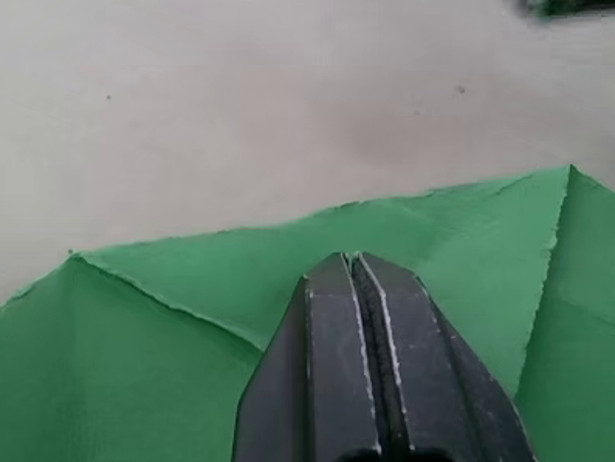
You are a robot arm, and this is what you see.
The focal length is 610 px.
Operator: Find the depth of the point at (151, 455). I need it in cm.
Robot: 8.6
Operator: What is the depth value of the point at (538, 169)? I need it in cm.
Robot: 12.6
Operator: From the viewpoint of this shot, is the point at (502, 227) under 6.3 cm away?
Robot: No.
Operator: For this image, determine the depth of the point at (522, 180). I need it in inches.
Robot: 4.9
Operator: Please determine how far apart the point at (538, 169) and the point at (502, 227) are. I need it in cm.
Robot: 2.1
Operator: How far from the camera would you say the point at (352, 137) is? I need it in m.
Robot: 0.133
